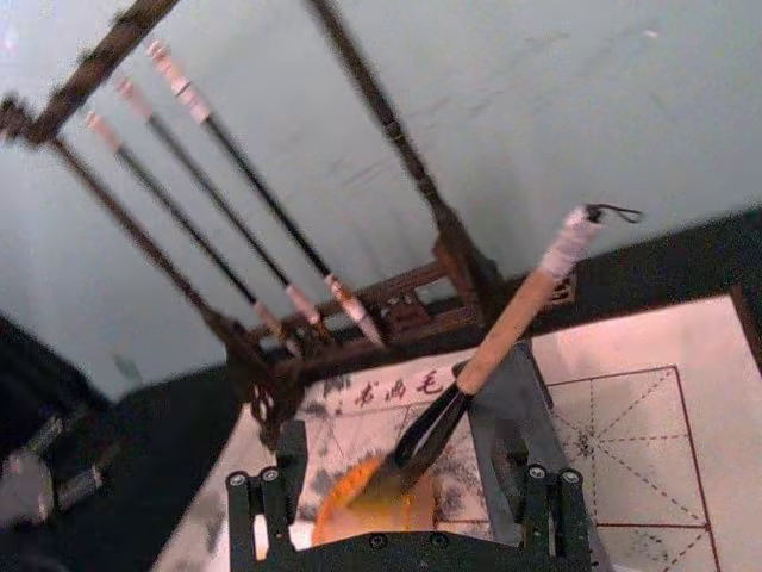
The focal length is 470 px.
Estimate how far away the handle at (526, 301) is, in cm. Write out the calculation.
True size ≈ 1.3 cm
Endpoints: (515, 294), (539, 310)
Apparent size = sqrt((539 - 515)^2 + (310 - 294)^2) = 29 px
Depth = focal length * true size / apparent size = 470 * 1.3 / 29 = 21.1 cm
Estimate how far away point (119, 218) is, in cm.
38.7
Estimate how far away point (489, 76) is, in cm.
35.4
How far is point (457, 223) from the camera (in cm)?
31.2
